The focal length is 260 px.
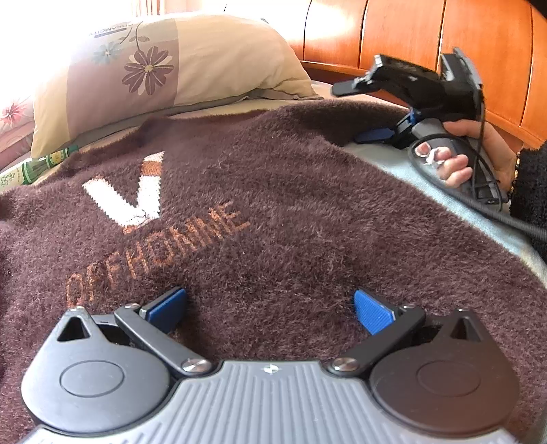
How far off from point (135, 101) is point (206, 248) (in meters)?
0.415

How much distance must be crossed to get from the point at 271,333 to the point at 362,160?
0.646 ft

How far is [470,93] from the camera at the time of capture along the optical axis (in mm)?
169

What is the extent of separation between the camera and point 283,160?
0.784 ft

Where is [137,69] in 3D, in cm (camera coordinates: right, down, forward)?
(-26.0, -30.5, 36.9)

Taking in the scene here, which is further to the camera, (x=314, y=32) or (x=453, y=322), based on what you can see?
(x=314, y=32)

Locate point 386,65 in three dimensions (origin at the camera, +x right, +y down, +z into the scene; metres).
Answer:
(0.108, -0.154, 0.186)

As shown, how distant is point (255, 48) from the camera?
0.462 metres

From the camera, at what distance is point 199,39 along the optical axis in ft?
1.346

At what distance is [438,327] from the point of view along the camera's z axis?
7.2 centimetres

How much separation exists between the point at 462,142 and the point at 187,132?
339mm

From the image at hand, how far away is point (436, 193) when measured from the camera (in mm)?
230

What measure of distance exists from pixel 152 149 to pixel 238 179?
146 millimetres

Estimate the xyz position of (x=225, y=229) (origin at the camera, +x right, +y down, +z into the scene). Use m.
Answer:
(-0.032, 0.001, 0.175)

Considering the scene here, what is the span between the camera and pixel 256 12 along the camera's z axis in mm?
896

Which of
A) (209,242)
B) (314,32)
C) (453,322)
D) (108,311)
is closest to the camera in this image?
(453,322)

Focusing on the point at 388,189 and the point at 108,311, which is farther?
the point at 388,189

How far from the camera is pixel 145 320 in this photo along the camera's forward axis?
0.283 ft

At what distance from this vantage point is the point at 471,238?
16.0cm

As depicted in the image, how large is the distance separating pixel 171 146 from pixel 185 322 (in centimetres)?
23.2

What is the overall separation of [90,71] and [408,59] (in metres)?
0.765

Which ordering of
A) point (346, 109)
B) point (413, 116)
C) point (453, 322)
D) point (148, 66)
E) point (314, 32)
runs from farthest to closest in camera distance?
point (314, 32) > point (148, 66) > point (346, 109) > point (413, 116) > point (453, 322)

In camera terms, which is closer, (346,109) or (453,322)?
(453,322)
